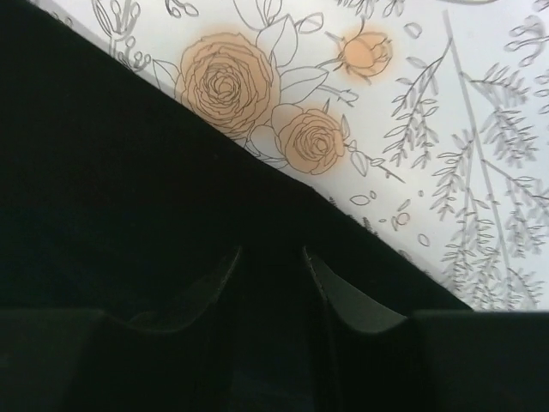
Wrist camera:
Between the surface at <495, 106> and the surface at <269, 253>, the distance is 116 mm.
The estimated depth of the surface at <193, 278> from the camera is 151 mm.
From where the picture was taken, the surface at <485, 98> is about 141 mm away.
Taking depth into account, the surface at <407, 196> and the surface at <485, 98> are 51 mm apart.
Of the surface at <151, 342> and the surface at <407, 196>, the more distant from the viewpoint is the surface at <407, 196>.
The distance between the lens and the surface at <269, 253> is 152 mm.
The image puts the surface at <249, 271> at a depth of 153 mm.
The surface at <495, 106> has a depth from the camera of 143 mm.
